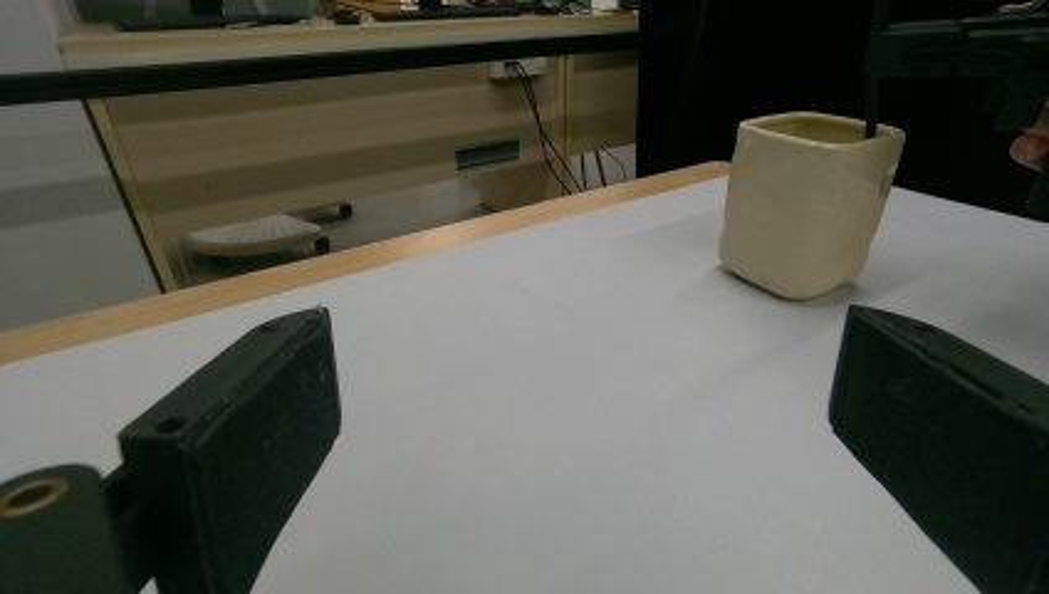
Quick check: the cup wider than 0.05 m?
Yes.
